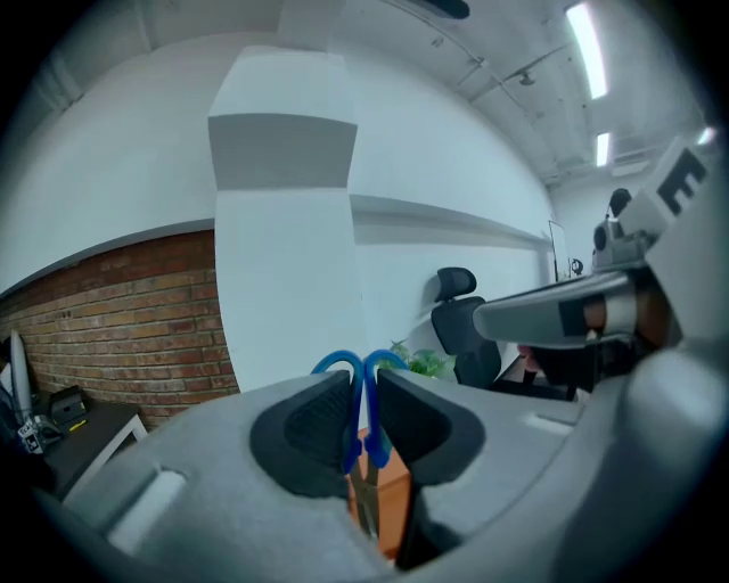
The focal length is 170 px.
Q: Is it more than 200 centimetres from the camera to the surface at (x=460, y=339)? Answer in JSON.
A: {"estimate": false}
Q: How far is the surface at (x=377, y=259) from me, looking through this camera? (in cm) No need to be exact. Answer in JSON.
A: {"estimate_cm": 78}
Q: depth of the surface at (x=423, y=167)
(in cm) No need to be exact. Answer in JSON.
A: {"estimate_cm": 72}
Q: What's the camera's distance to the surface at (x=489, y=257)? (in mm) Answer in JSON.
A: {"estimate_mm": 1218}
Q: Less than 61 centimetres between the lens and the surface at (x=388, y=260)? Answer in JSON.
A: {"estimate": false}
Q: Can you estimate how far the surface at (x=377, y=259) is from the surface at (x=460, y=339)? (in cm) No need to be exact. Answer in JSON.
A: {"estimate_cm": 59}
